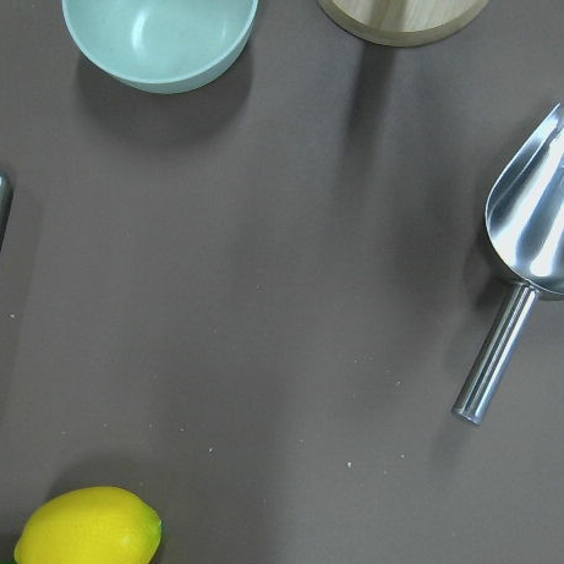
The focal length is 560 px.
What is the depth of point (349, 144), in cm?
42.1
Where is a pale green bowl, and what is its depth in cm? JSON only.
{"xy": [159, 45], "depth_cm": 43.0}
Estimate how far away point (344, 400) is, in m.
0.397
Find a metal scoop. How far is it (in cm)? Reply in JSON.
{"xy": [562, 211], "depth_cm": 38.5}
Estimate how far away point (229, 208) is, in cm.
41.8
